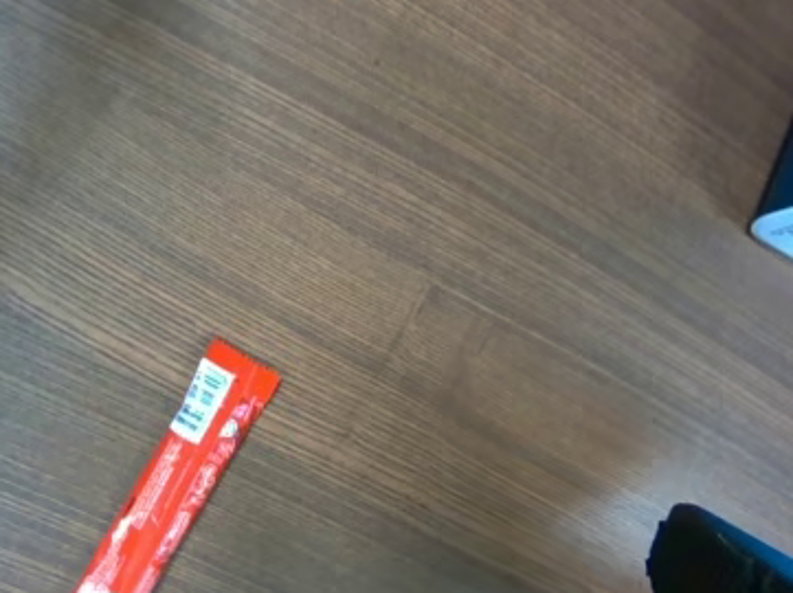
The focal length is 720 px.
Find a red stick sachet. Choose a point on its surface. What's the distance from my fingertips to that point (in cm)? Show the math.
Where the fingertips would meet: pixel (295, 546), depth ≈ 9.5 cm
Red stick sachet: pixel (236, 383), depth ≈ 31.2 cm
Forward = object depth − fingertip depth = 31.2 − 9.5 = 21.7 cm
Right of the fingertips ≈ -2.8 cm
Down from the fingertips ≈ 0.5 cm
Distance = √(forward² + right² + down²) = √(21.7² + (-2.8)² + 0.5²) = 21.9 cm
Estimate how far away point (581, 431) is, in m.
0.352
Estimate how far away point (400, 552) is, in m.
0.332
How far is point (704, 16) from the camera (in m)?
0.367
